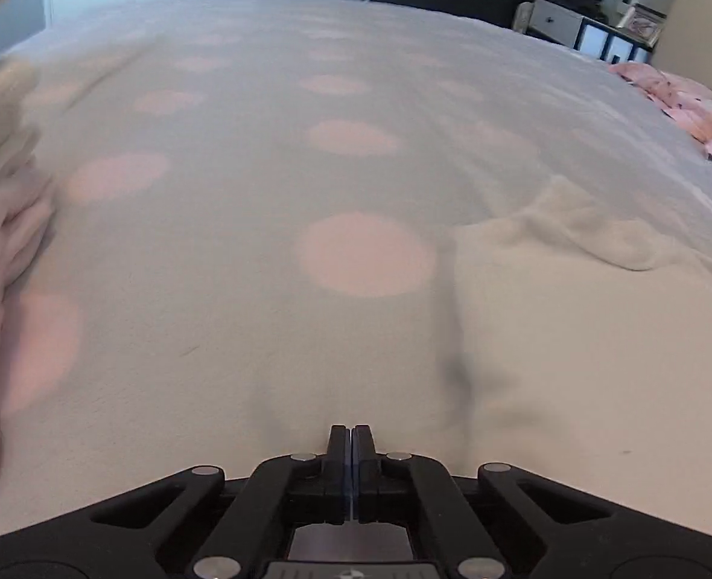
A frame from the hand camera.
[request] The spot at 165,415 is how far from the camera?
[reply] ~0.148 m
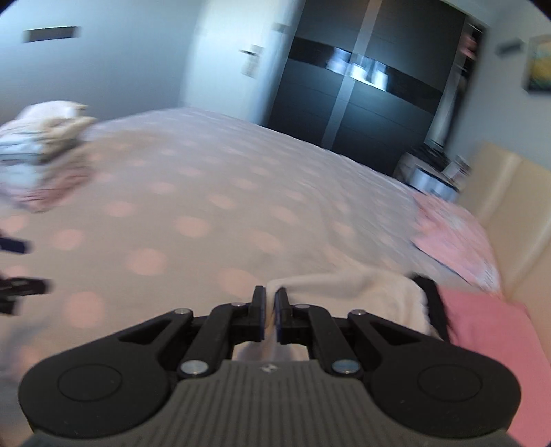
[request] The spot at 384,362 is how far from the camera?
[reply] ~0.055 m
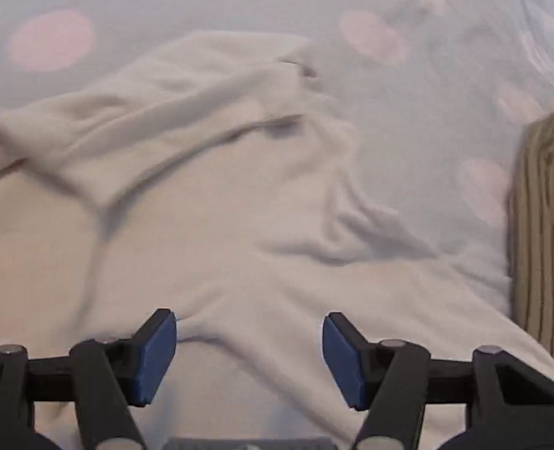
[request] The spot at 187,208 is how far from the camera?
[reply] ~0.262 m
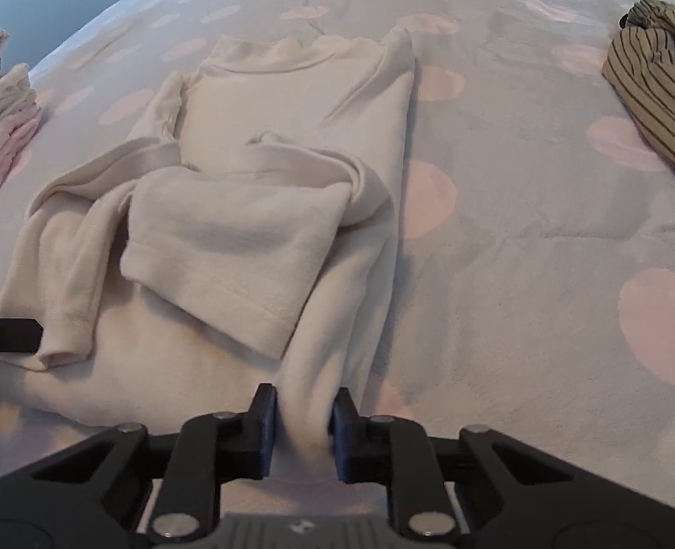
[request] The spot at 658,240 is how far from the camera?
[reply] ~0.206 m
